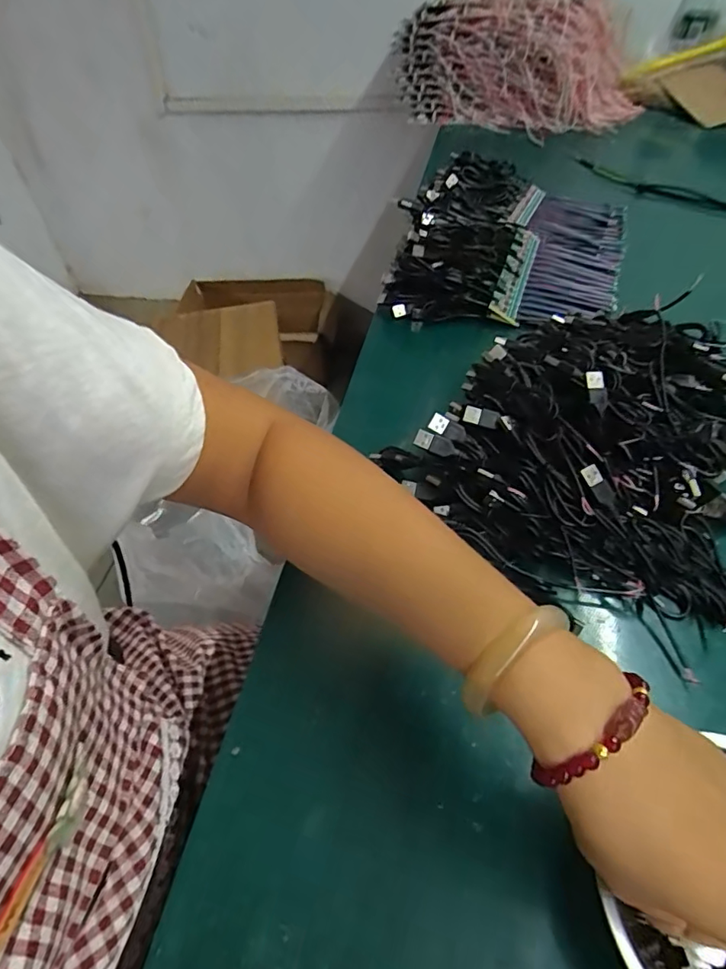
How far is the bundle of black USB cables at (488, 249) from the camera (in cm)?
63.9
